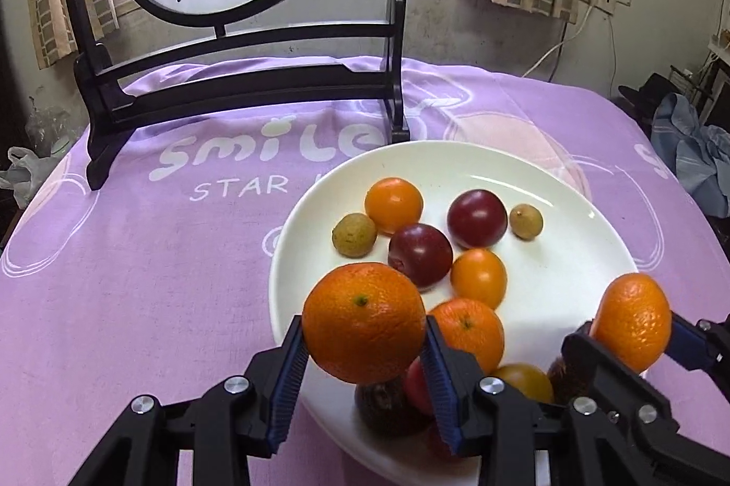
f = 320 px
How far away from the viewer does the white plate sit (cm)? Return JSON.
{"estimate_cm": 20.5}
the smooth orange fruit located at (363, 320), width
Use cm. Return JSON.
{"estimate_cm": 4.1}
